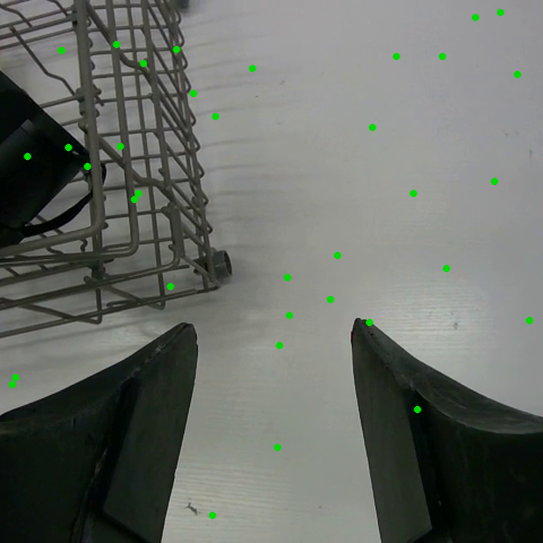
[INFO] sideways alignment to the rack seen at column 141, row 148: Left by 144 mm
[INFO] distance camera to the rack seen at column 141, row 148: 455 mm
